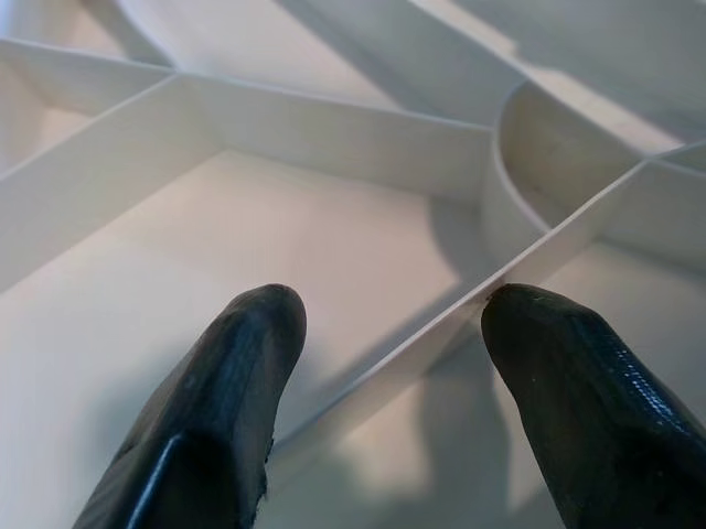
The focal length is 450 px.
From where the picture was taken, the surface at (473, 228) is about 13.4 cm away.
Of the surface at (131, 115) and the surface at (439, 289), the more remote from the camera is the surface at (131, 115).
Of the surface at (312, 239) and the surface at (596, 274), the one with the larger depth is the surface at (312, 239).
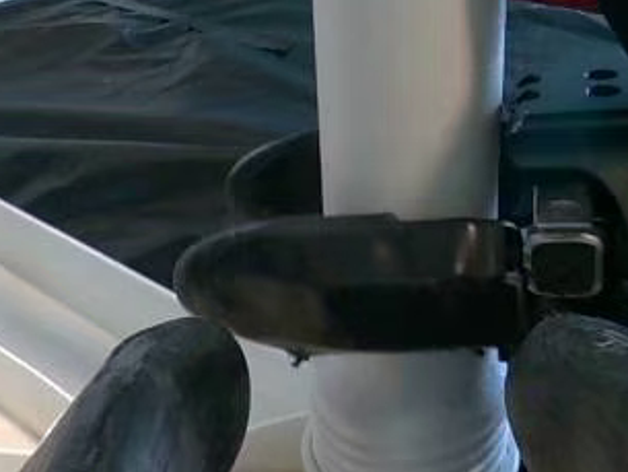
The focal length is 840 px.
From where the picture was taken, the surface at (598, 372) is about 8.0 cm away.
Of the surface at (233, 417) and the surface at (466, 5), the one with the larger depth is the surface at (466, 5).
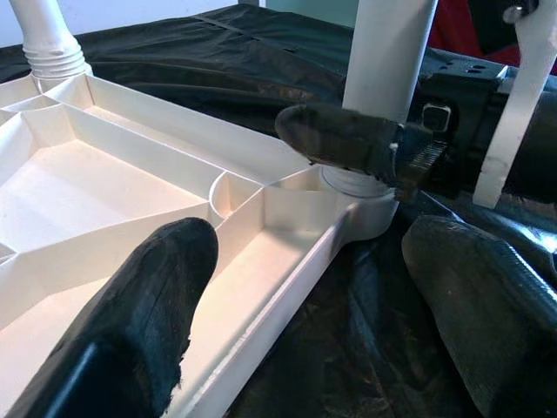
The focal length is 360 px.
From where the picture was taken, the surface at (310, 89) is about 39.5 cm away.
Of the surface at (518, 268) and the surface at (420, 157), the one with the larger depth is the surface at (420, 157).
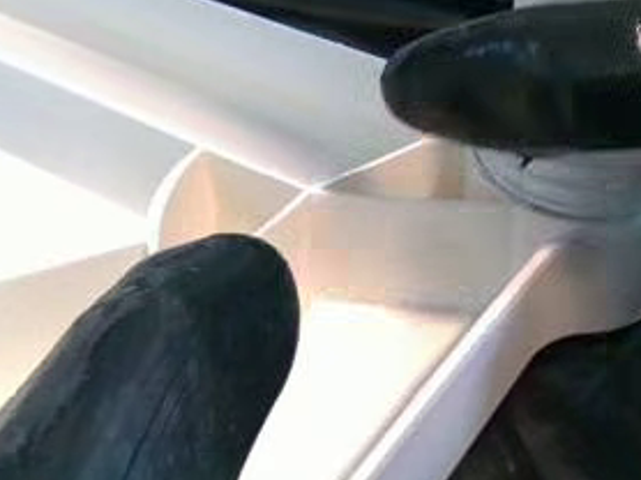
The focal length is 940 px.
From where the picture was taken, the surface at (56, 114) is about 24.5 cm away.
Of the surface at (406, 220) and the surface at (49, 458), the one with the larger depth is the surface at (406, 220).
